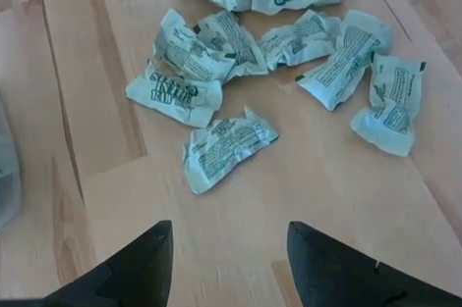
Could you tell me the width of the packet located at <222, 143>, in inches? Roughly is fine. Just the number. 1
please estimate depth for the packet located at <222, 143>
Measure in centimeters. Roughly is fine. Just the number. 17
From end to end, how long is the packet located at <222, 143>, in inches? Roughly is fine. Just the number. 2
